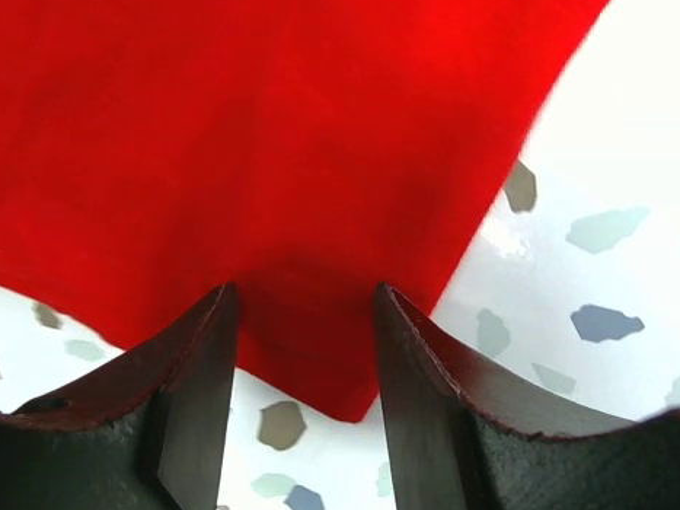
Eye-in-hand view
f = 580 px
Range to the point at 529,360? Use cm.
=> 16.5 cm.
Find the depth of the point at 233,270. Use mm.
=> 150 mm.
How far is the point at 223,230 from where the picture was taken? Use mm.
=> 145 mm.
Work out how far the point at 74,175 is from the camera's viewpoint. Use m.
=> 0.138 m.
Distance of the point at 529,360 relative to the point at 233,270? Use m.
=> 0.086 m.
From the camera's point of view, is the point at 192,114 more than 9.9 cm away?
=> Yes.
